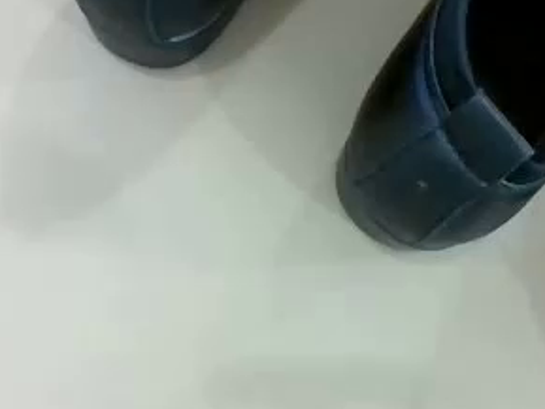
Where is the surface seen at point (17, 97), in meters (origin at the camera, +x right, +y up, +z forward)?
(-0.105, 0.045, 0.267)

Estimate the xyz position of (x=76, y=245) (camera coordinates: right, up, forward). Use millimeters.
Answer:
(-76, -16, 258)

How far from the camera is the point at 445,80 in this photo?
0.194m

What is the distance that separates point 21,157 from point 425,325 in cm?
17.6

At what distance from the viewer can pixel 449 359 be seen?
26.9 cm

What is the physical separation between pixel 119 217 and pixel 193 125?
48mm

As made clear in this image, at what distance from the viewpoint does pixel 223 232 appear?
267 mm

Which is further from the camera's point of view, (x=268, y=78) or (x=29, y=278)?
(x=268, y=78)

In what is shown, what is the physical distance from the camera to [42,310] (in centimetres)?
25.1

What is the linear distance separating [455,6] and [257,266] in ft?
0.409

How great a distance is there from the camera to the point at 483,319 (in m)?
0.274

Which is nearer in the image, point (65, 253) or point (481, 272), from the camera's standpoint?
point (65, 253)

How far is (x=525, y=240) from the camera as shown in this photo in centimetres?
28.4

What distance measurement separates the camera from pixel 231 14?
0.864ft

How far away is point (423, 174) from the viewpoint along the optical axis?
20.9cm

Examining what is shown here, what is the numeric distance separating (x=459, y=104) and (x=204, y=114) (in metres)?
0.120

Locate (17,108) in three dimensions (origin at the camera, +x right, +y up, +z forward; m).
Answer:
(-0.104, 0.040, 0.266)

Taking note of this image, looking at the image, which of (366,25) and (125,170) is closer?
(125,170)

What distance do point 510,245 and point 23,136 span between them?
0.208 metres

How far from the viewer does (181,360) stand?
254mm

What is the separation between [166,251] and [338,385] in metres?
0.085
